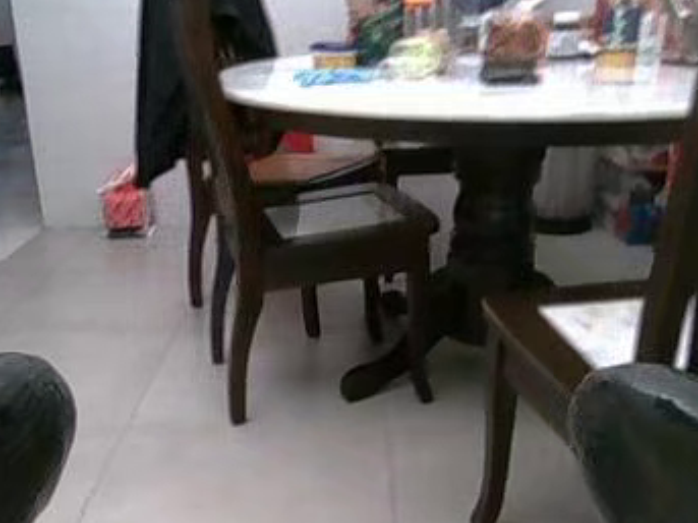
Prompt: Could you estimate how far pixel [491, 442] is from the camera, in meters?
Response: Approx. 1.241m.

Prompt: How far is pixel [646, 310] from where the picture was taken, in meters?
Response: Approx. 0.857m.

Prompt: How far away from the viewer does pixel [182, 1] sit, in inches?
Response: Approx. 55.6in.

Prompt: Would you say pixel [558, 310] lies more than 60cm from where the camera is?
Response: Yes.

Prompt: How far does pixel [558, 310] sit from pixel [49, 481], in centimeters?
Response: Approx. 115.6cm.

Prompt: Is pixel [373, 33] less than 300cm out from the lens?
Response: Yes.

